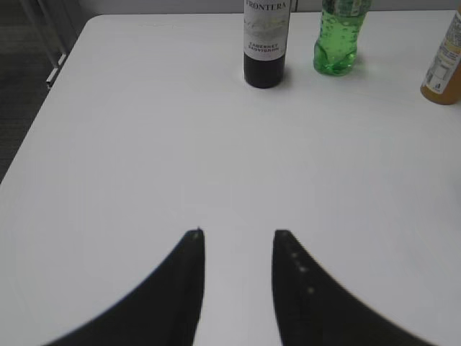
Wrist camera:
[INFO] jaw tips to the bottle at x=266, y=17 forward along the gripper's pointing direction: 41 centimeters
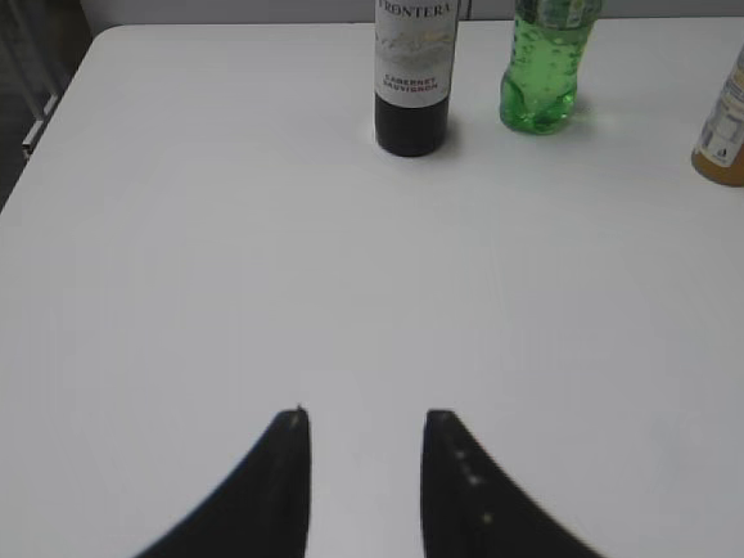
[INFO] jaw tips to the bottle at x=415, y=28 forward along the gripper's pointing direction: 41 centimeters
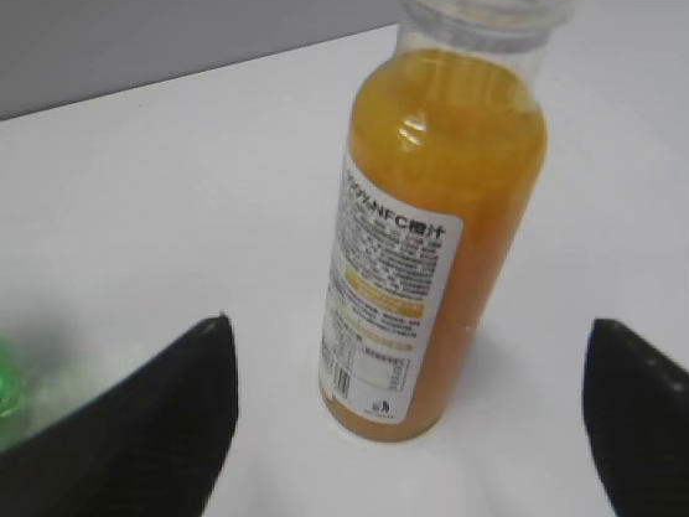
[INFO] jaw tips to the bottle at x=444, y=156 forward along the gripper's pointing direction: 3 centimeters
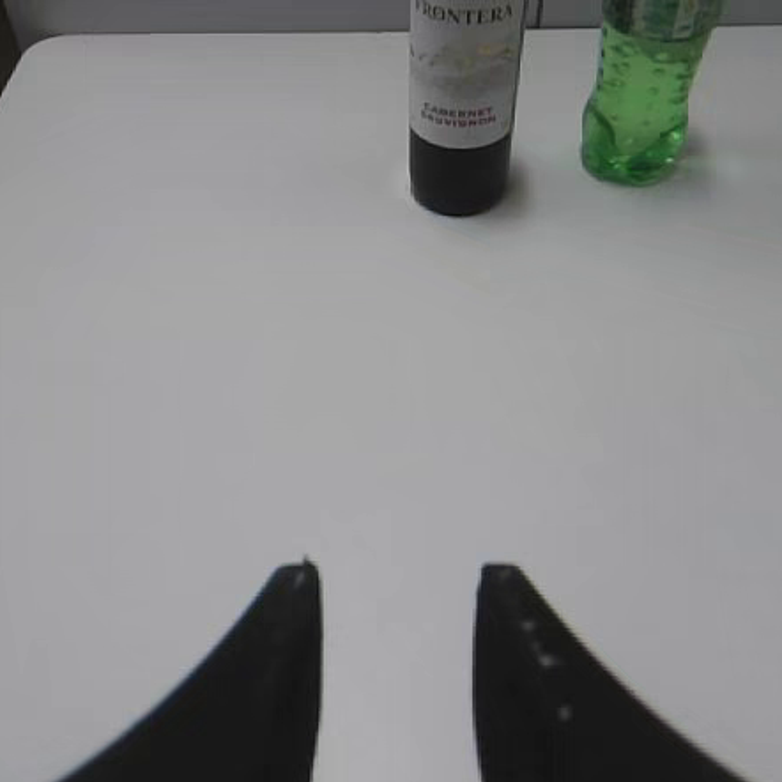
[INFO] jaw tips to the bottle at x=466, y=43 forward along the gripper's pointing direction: 41 centimeters
